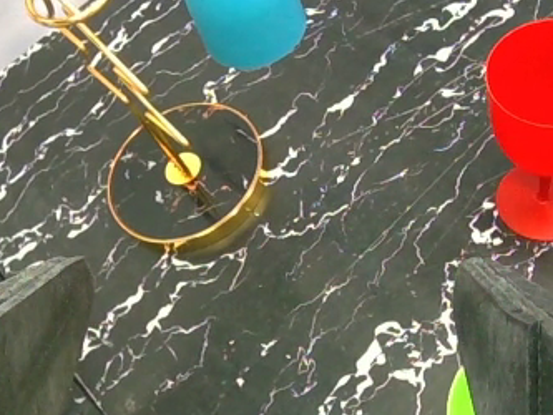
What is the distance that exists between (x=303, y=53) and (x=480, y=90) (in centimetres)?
18.7

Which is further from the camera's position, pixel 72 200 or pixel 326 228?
pixel 72 200

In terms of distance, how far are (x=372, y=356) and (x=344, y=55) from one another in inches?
12.20

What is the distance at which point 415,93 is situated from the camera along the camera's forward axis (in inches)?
24.01

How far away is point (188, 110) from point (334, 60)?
155 millimetres

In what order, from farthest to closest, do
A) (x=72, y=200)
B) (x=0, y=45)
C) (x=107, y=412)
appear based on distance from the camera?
(x=0, y=45) > (x=72, y=200) > (x=107, y=412)

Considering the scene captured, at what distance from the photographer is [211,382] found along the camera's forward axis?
52.7cm

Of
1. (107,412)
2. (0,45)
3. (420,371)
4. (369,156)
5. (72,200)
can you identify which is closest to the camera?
(420,371)

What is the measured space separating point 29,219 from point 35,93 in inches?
6.79

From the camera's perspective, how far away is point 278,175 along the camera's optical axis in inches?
23.93

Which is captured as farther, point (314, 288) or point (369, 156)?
point (369, 156)

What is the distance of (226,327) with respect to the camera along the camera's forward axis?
54.7cm

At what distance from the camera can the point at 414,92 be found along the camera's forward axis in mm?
611

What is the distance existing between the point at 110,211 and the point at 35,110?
188 mm

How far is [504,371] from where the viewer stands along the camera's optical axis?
11.6 centimetres

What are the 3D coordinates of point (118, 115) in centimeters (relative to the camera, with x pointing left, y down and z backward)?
(16.8, -9.9, -70.3)

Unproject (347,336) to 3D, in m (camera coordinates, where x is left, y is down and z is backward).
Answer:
(-0.056, 0.101, -0.514)

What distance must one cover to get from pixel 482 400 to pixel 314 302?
409 mm

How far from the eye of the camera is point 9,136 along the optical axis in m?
0.734

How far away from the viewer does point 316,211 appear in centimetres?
57.7

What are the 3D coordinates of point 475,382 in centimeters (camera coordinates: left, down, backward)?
(-4.1, 3.6, -13.4)

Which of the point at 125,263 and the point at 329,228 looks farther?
the point at 125,263

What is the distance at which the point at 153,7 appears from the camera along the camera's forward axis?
30.52 inches
